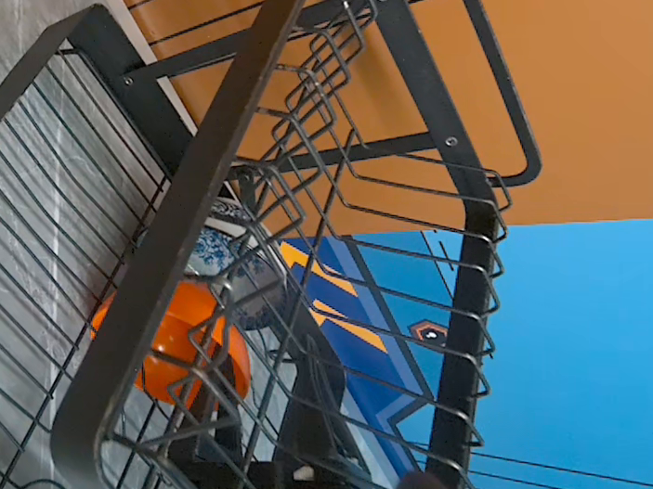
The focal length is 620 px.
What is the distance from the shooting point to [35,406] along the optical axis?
1.334 ft

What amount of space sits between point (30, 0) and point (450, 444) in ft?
1.201

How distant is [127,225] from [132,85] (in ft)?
0.366

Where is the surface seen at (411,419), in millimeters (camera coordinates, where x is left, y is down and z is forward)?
(-82, 187, 848)

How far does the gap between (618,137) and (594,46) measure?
71mm

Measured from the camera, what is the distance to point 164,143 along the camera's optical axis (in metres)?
0.489

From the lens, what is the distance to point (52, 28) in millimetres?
391

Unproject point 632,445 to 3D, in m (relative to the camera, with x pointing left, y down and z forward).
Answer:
(-0.255, 0.165, 0.746)

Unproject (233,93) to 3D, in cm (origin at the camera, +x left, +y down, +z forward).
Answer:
(3.2, -4.9, 21.9)

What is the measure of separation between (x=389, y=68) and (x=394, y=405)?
0.434 m

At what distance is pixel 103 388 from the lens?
159 millimetres

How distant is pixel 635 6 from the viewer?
446 mm

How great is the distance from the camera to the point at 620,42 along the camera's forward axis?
1.525 feet

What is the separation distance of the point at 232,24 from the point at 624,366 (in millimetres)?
430

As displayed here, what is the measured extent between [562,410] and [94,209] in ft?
1.647

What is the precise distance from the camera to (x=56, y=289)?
42.2 cm

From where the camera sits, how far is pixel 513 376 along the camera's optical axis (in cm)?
73.2

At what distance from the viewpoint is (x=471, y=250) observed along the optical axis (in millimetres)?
412
